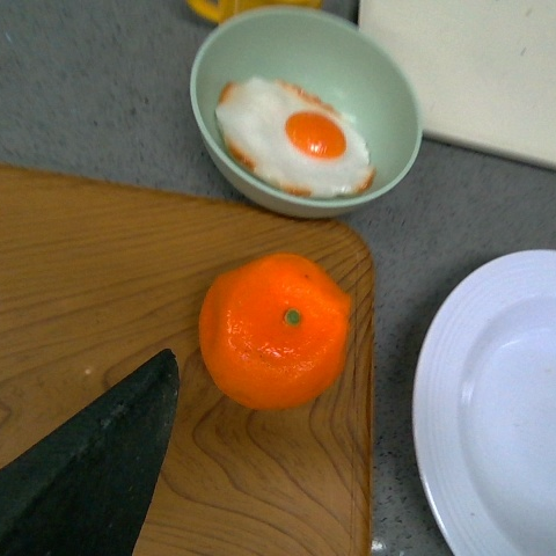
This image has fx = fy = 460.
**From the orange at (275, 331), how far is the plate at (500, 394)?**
about 16.8 cm

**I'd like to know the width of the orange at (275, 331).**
about 6.7 cm

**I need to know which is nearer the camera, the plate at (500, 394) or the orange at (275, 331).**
the orange

